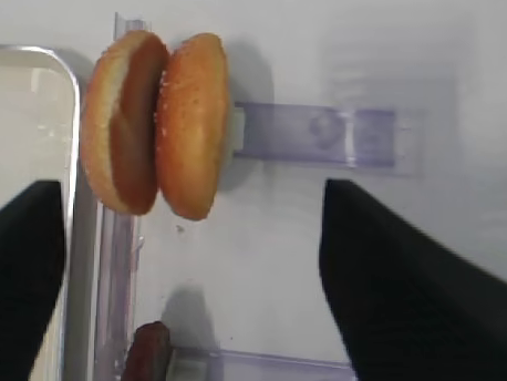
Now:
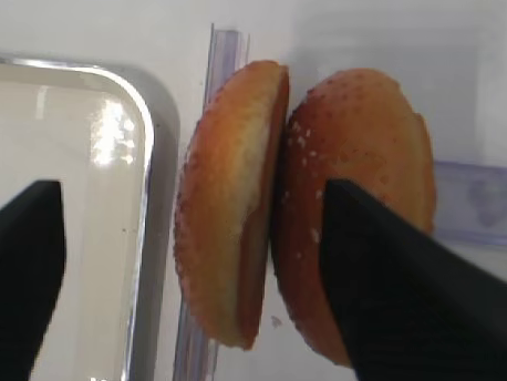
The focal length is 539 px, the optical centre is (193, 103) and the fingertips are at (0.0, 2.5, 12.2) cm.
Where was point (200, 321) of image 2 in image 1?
[92, 184]
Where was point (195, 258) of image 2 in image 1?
[86, 145]
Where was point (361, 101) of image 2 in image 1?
[191, 49]
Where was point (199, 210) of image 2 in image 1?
[87, 115]
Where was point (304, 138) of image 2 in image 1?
[162, 77]
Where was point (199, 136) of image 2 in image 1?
[92, 75]
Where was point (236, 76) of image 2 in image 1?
[118, 39]
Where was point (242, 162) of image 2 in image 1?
[109, 83]
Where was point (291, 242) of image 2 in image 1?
[155, 141]
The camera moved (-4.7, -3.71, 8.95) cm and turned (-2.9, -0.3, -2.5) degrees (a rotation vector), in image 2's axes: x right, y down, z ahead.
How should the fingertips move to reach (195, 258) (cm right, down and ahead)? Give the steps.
In image 1: (86, 145)
Lens distortion: small
Without the rotation = (86, 145) rotated by (2.9, 0.3, 2.5) degrees = (88, 113)
Disparity in y = 113 - 258 = -145 px
Pixels from centre = 113 - 103 = 10 px
Depth = (focal length * move down - pixels from centre * move ahead) / disparity = (539 * (-3.71) - 10 * 8.95) / (-145) = (-1999.69 - 89.5) / (-145) = -2089.19 / (-145) = 14.4 cm
Right of the camera = (x - centre x) * depth / focal length = (195 - 193) * 14.4 / 539 = 0.1 cm
Down from the camera = (y - centre y) * depth / focal length = (258 - 103) * 14.4 / 539 = 4.1 cm
Offset = (right, down, depth) - fingertips = (0.1, 4.1, 14.4) - (0.0, 2.5, 12.2) = (0.1, 1.6, 2.2) cm
Between the fingers? no
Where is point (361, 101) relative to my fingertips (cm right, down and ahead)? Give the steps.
In image 1: (191, 49)
Lens distortion: small
Without the rotation = (191, 49) rotated by (2.9, 0.3, 2.5) degrees = (197, 21)
Disparity in x = 197 - 361 = -164 px
Pixels from centre = 197 - 193 = 4 px
Depth = (focal length * move right - pixels from centre * move ahead) / disparity = (539 * (-4.7) - 4 * 8.95) / (-164) = (-2533.3 - 35.8) / (-164) = -2569.1 / (-164) = 15.7 cm
Right of the camera = (x - centre x) * depth / focal length = (361 - 193) * 15.7 / 539 = 4.9 cm
Down from the camera = (y - centre y) * depth / focal length = (101 - 103) * 15.7 / 539 = -0.1 cm
Offset = (right, down, depth) - fingertips = (4.9, -0.1, 15.7) - (0.0, 2.5, 12.2) = (4.9, -2.6, 3.5) cm
Between the fingers? no
